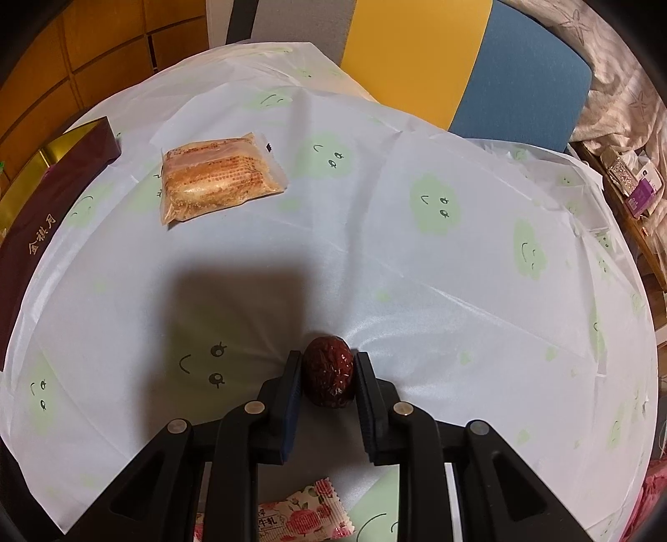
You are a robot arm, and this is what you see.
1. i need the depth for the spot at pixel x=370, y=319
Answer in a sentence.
Its depth is about 5.2 inches.
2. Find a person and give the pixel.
I don't see the person anywhere in the frame.
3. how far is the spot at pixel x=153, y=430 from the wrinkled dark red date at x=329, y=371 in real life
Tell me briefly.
Somewhere around 3.8 inches.
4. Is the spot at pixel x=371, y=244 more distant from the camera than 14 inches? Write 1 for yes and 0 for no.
0
